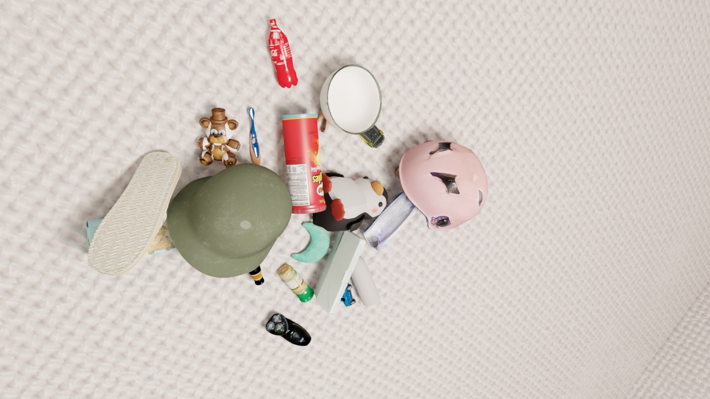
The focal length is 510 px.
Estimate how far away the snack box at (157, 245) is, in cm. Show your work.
Edge pixels: (85, 233), (171, 240)
Physical size across the line of sight ~ 17.4 cm
Size in pixels = sqrt((171 - 85)**2 + (240 - 233)**2) = 86 px
Depth = focal length * physical size / size in pixels = 510 * 17.4 / 86 = 103.2 cm
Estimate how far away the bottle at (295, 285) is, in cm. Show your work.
Edge pixels: (280, 266), (310, 299)
Physical size across the line of sight ~ 11.2 cm
Size in pixels = sqrt((310 - 280)**2 + (299 - 266)**2) = 45 px
Depth = focal length * physical size / size in pixels = 510 * 11.2 / 45 = 126.9 cm
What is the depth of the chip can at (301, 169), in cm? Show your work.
Edge pixels: (298, 114), (308, 213)
Physical size across the line of sight ~ 22.1 cm
Size in pixels = sqrt((308 - 298)**2 + (213 - 114)**2) = 100 px
Depth = focal length * physical size / size in pixels = 510 * 22.1 / 100 = 112.7 cm
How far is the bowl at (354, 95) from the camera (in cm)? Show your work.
Edge pixels: (353, 64), (353, 133)
Physical size across the line of sight ~ 15.7 cm
Size in pixels = 133 - 64 = 69 px
Depth = focal length * physical size / size in pixels = 510 * 15.7 / 69 = 116.0 cm
